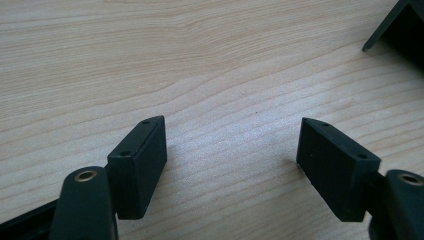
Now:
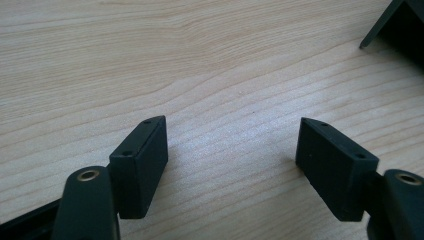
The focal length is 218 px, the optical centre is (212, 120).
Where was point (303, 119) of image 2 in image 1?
[304, 119]
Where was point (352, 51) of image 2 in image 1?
[355, 53]
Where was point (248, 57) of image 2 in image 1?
[251, 57]
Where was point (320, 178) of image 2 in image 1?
[323, 179]
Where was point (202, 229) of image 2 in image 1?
[204, 228]
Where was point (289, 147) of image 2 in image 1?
[292, 148]
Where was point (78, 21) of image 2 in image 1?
[82, 19]
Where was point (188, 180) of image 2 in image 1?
[191, 179]
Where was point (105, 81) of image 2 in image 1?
[108, 79]
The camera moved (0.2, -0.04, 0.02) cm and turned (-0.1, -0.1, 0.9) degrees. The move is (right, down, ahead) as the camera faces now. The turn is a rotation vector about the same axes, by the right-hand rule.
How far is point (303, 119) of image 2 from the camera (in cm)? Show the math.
Same point in image 1: (304, 119)
Lens distortion: small
With the camera's turn undone = (304, 119) rotated by (0.1, 0.1, -0.9) degrees = (304, 117)
Parallax in y = 117 − 119 = -2 px, too small to triangulate
Depth by eye ≈ 9.1 cm
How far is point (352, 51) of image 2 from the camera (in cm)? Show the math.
Same point in image 1: (355, 53)
Lens distortion: small
With the camera's turn undone = (355, 53) rotated by (0.1, 0.1, -0.9) degrees = (355, 50)
Parallax in x = 355 − 352 = 3 px, too small to triangulate
Depth by eye ≈ 14.9 cm
